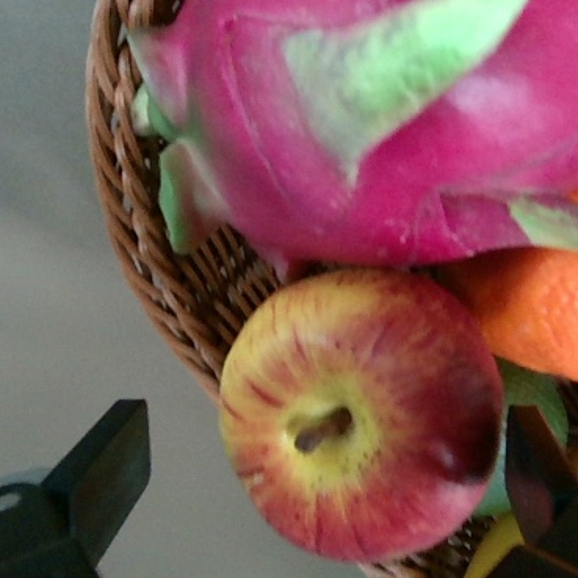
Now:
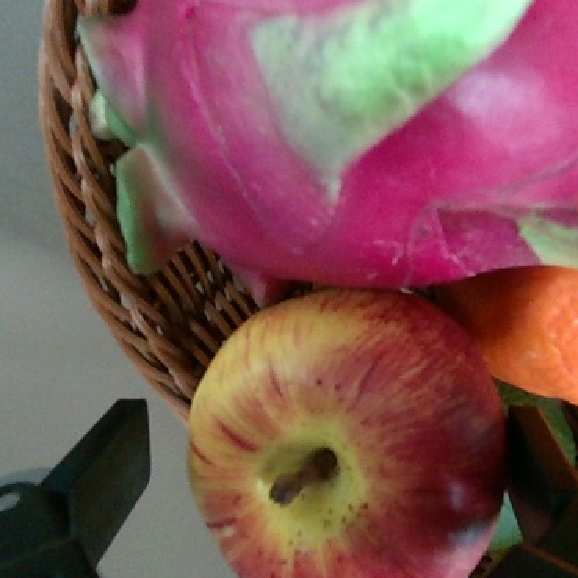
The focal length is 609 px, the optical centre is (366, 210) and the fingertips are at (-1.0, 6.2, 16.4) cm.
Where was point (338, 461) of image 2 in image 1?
[354, 417]
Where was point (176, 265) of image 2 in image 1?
[203, 251]
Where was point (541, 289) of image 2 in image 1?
[532, 269]
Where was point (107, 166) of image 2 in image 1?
[143, 160]
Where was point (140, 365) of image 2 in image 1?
[169, 341]
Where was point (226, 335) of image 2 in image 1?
[247, 314]
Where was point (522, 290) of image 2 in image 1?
[515, 271]
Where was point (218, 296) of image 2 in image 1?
[239, 280]
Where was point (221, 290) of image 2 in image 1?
[242, 274]
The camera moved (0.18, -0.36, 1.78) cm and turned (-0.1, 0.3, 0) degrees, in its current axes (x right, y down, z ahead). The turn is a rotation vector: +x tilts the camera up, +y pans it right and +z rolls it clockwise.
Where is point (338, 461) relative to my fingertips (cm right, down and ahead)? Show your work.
Same point in image 1: (354, 417)
Lens distortion: small
Corrected for the turn = (354, 417) rotated by (0.1, -0.3, 0) degrees = (351, 416)
Shift in y = 416 - 461 = -45 px
Pixels from centre = 416 - 210 = 206 px
Depth = (focal length · move down - pixels from centre · move ahead) / shift = (609 · (-0.36) - 206 · 1.78) / (-45) = (-219.24 - 366.68) / (-45) = -585.92 / (-45) = 13.0 cm
Right of the camera = (x - centre x) · depth / focal length = (338 - 366) · 13.0 / 609 = -0.6 cm
Down from the camera = (y - centre y) · depth / focal length = (461 - 210) · 13.0 / 609 = 5.4 cm
From the fingertips = (right, down, depth) - fingertips = (-0.6, 5.4, 13.0) - (-1.0, 6.2, 16.4) = (0.4, -0.8, -3.4) cm
Between the fingers? maybe
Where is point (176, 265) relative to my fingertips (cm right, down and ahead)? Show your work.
Same point in image 1: (203, 251)
Lens distortion: small
Corrected for the turn = (203, 251) rotated by (0.1, -0.3, 0) degrees = (200, 250)
Shift in x = 200 - 176 = 24 px
Pixels from centre = 200 - 366 = -166 px
Depth = (focal length · move right - pixels from centre · move ahead) / shift = (609 · 0.18 - (-166) · 1.78) / 24 = (109.62 - (-295.48)) / 24 = 405.1 / 24 = 16.9 cm
Right of the camera = (x - centre x) · depth / focal length = (176 - 366) · 16.9 / 609 = -5.3 cm
Down from the camera = (y - centre y) · depth / focal length = (265 - 210) · 16.9 / 609 = 1.5 cm
From the fingertips = (right, down, depth) - fingertips = (-5.3, 1.5, 16.9) - (-1.0, 6.2, 16.4) = (-4.3, -4.7, 0.5) cm
Between the fingers? no
